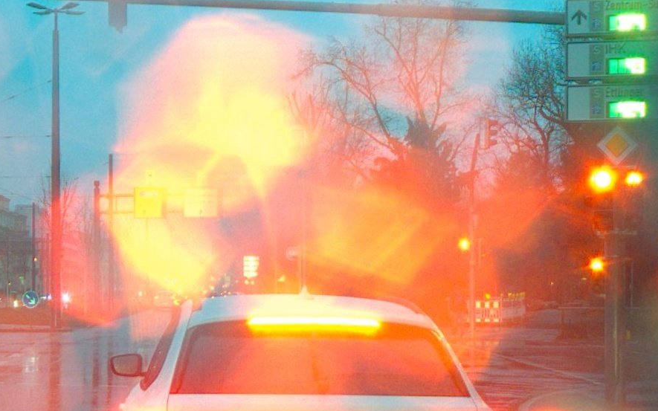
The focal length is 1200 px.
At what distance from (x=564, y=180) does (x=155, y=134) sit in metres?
53.6

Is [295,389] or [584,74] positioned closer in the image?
[295,389]

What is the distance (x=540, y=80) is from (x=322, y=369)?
1265 cm

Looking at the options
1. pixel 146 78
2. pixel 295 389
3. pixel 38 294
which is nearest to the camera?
pixel 295 389

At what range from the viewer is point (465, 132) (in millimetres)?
17058

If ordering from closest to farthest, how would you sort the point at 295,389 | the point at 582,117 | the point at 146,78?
the point at 295,389 < the point at 582,117 < the point at 146,78

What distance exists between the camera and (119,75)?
6822 centimetres

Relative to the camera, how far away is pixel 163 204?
68.7 meters

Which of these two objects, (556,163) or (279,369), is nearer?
(279,369)

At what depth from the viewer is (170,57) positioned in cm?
6857

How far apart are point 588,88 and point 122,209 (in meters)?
54.0

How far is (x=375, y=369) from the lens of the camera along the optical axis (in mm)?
4902

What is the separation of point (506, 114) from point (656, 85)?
2003 millimetres

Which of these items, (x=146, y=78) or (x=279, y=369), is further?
(x=146, y=78)

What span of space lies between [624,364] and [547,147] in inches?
479

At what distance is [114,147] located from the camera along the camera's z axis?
224 feet

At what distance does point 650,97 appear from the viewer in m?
16.8

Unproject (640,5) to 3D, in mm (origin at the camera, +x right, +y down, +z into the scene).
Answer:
(4183, -2557, 16801)

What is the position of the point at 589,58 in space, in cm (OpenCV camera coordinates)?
(353, -189, 1682)

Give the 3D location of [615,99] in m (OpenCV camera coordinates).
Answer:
(3.86, -1.35, 16.76)

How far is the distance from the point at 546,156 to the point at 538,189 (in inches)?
18.1

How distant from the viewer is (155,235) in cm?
6875

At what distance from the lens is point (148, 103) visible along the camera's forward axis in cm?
6868
